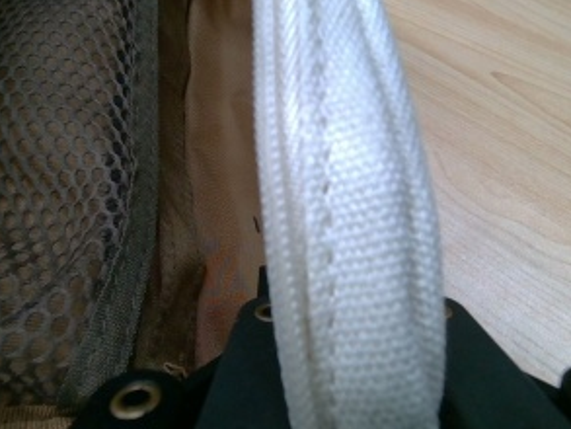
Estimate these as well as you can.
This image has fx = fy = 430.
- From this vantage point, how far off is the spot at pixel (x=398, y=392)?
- Approximately 0.058m
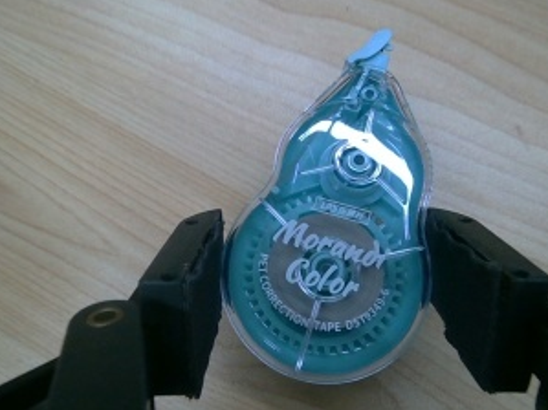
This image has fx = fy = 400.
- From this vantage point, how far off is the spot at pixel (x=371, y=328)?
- Approximately 0.086m
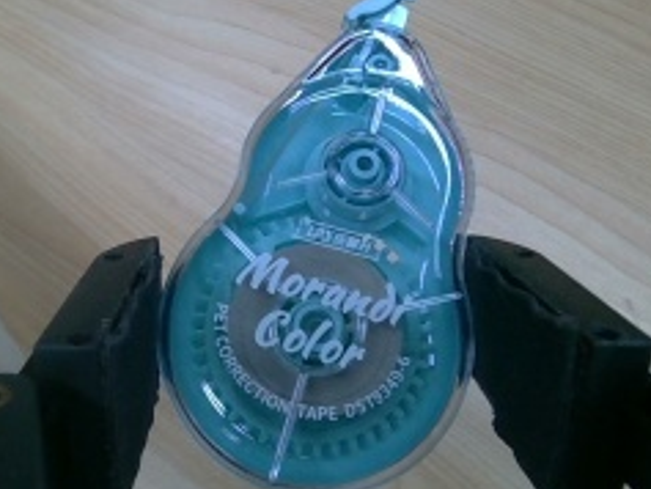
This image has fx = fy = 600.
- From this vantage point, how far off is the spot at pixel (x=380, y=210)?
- Approximately 0.092m
